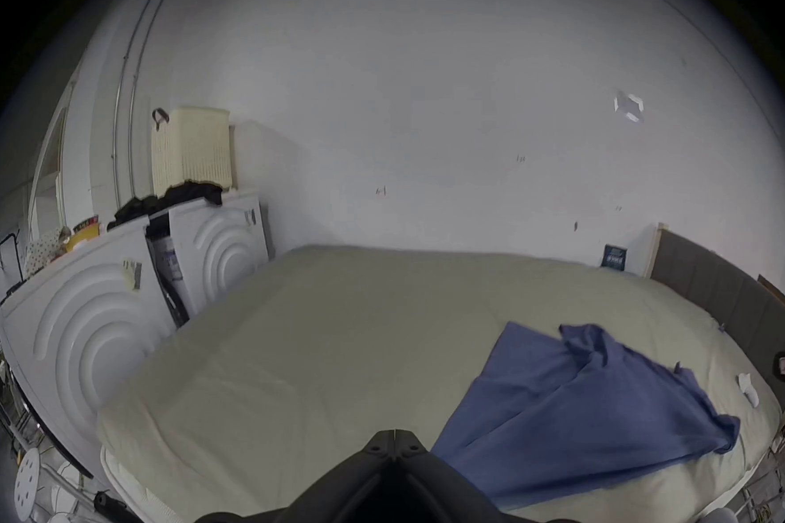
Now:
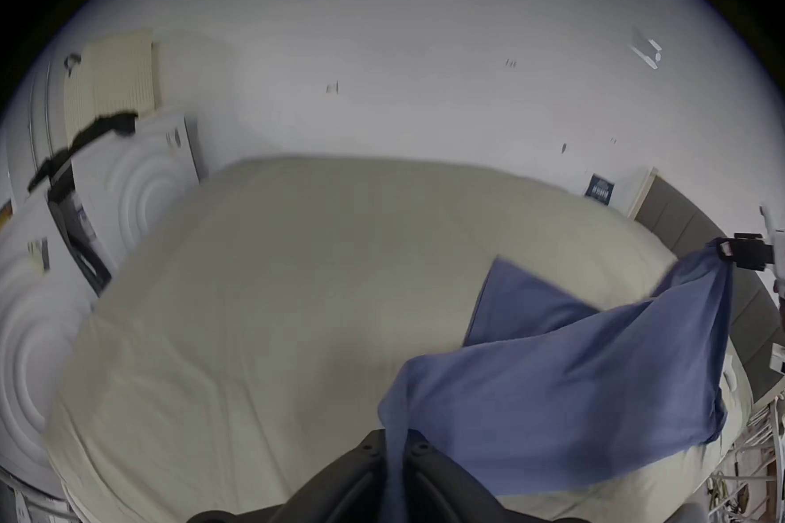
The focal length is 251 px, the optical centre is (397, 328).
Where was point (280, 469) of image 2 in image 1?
[340, 445]
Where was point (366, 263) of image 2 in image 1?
[410, 326]
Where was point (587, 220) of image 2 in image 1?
[599, 285]
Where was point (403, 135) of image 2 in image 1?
[439, 230]
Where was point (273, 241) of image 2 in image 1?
[341, 309]
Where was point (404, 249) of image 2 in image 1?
[438, 318]
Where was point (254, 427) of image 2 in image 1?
[324, 418]
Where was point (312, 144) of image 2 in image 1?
[366, 237]
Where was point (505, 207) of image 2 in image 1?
[521, 284]
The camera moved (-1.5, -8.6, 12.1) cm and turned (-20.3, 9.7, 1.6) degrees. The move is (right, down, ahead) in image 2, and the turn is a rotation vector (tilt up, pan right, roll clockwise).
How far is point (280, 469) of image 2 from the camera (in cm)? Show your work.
Same point in image 1: (340, 445)
Lens distortion: too large to triangulate
Estimated depth ≈ 19.2 cm
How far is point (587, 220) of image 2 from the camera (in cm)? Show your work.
Same point in image 1: (599, 285)
Lens distortion: too large to triangulate
Estimated depth ≈ 62.5 cm
